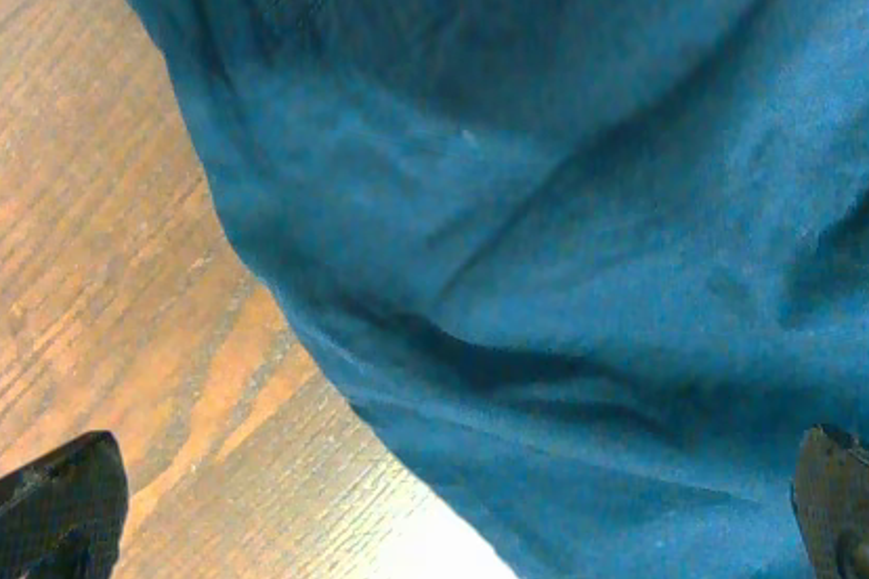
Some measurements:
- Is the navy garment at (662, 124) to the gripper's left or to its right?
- Right.
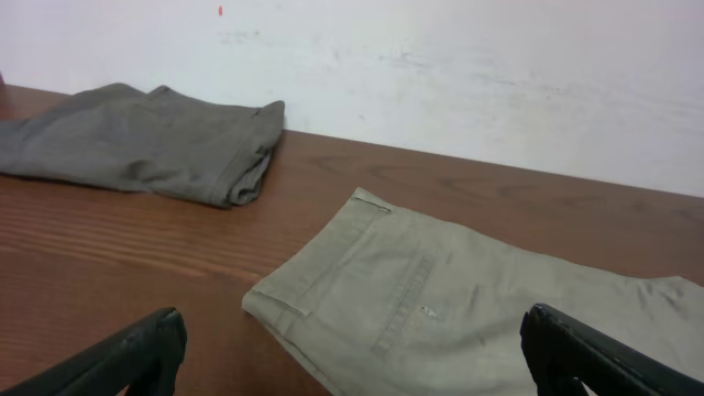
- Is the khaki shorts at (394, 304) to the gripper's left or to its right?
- Right.
